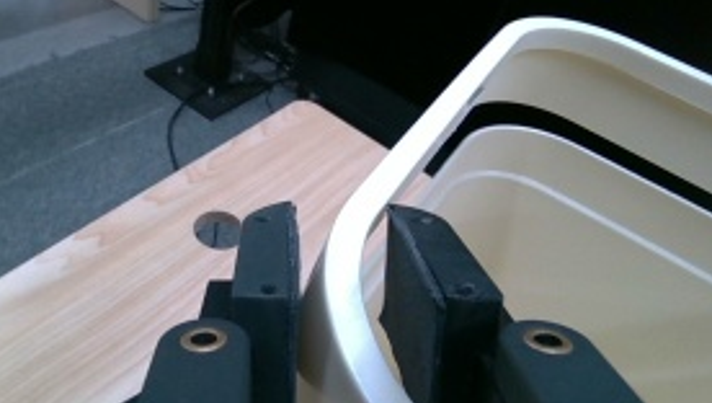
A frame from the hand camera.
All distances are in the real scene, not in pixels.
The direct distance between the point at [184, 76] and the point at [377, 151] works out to 129.5 cm.
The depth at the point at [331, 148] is 67.6 cm.
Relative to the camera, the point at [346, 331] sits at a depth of 8.2 cm.
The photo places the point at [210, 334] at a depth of 6.9 cm.
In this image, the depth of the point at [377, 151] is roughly 69.5 cm.
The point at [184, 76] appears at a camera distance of 179.4 cm.
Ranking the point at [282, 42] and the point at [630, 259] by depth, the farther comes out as the point at [282, 42].
